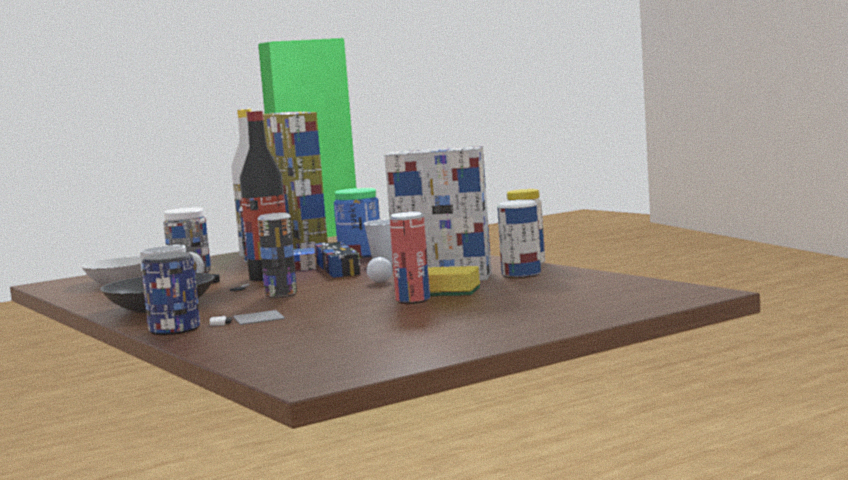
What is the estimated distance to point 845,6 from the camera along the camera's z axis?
17.907 feet

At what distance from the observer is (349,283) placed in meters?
2.004

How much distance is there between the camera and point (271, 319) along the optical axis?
68.10 inches

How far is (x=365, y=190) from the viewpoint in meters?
2.283

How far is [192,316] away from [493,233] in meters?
5.820

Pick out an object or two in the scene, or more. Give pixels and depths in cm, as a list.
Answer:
- can (170, 293): 167.0 cm

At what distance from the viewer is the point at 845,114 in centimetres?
554.4

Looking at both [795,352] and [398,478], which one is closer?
[398,478]

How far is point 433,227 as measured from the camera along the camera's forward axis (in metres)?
1.939

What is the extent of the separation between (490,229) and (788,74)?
7.743ft

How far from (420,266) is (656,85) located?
5679 millimetres

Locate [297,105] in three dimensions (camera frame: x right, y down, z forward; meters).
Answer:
(-0.390, -0.415, 3.631)

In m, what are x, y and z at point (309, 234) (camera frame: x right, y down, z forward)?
(-0.233, -0.011, 2.388)

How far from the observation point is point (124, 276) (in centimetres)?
215.9

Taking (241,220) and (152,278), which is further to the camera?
(241,220)

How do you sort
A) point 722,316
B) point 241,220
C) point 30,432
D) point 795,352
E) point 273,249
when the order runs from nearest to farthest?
point 722,316 < point 273,249 < point 241,220 < point 30,432 < point 795,352

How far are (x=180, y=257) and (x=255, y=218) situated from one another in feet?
1.339

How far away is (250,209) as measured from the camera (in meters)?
2.078
